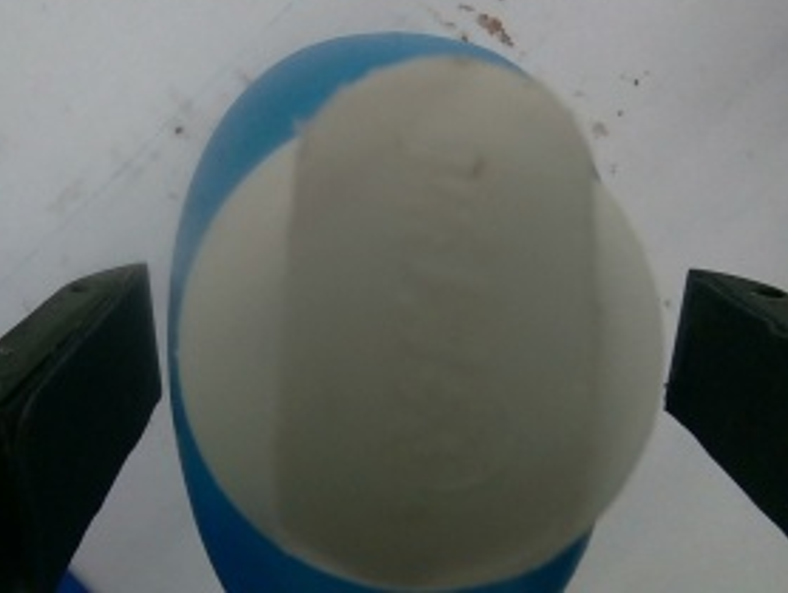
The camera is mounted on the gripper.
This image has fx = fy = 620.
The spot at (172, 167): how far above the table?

0.0cm

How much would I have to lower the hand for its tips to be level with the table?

11.6cm

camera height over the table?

23.0cm

